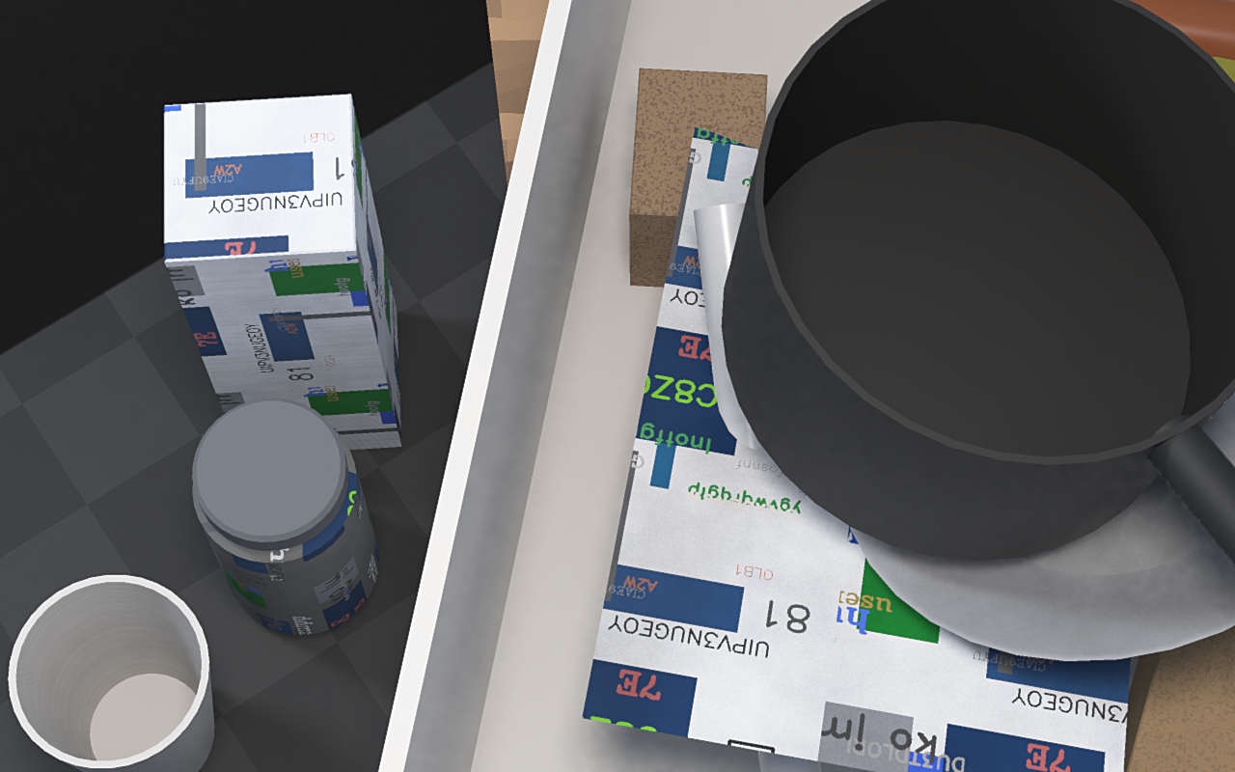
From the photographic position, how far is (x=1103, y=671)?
3.483 feet

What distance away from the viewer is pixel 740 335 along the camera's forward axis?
1.03 meters

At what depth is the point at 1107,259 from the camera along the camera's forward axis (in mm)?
1096

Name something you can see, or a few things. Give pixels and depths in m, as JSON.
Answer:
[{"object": "pot", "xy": [992, 273], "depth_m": 1.088}, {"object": "cup", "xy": [115, 678], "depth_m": 1.178}]

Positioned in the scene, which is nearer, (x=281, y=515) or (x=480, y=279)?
(x=281, y=515)

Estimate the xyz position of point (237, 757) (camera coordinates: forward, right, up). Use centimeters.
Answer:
(117.4, -16.6, -16.3)

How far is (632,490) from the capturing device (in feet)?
3.58

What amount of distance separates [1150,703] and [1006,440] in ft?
0.41

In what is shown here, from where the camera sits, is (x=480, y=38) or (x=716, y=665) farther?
(x=480, y=38)

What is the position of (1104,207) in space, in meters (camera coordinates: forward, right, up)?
(1.105, 0.201, 0.073)

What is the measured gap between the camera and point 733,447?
1106 millimetres

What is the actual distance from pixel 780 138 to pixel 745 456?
145mm

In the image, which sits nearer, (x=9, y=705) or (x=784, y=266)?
(x=784, y=266)

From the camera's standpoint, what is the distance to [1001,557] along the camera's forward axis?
1.04m

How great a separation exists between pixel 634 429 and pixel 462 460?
0.25 m

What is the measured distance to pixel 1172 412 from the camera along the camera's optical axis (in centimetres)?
107.3

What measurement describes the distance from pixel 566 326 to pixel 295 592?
19.7 centimetres

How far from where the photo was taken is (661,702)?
40.93 inches
